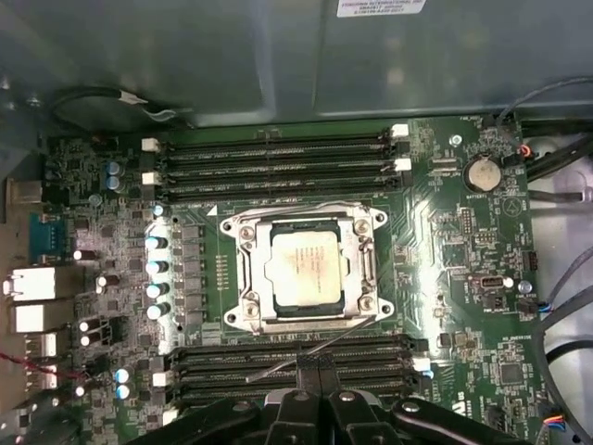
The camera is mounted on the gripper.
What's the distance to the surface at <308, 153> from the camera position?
Around 22.7 cm.
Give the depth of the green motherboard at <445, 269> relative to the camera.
About 22.6 cm from the camera.
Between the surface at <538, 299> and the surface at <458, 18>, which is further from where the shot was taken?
I'd go with the surface at <538, 299>.
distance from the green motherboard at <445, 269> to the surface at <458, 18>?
About 14.2 cm, straight-line.
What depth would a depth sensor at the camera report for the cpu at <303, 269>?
The cpu at <303, 269> sits about 21.7 cm away.
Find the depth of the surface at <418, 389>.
That's 20.6 cm.
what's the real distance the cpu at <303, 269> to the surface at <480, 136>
About 14.0 cm, straight-line.
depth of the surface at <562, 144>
That's 24.7 cm.
